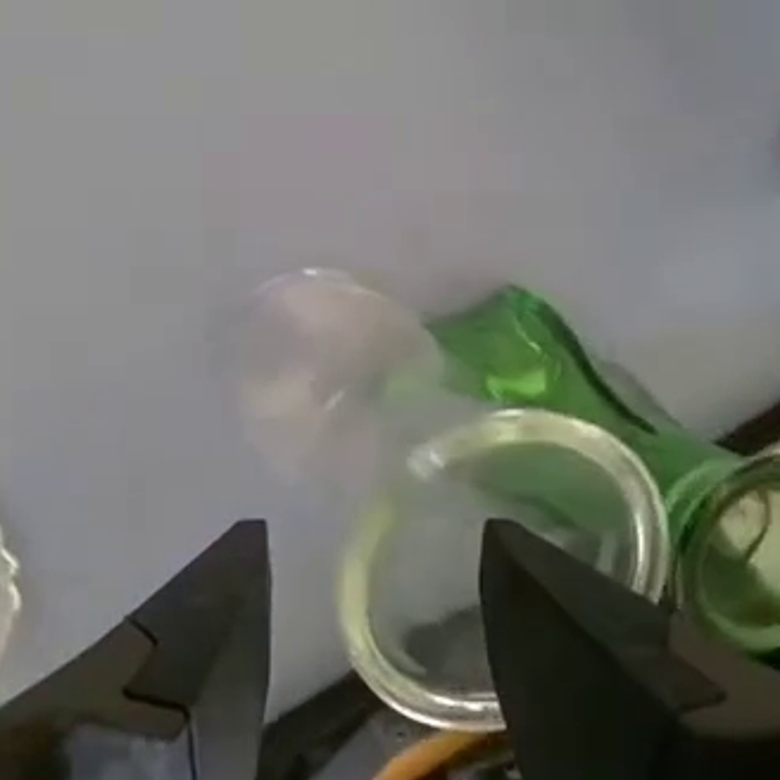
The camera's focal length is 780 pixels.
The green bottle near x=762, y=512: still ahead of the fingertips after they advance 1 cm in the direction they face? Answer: Yes.
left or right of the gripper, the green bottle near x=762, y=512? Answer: right
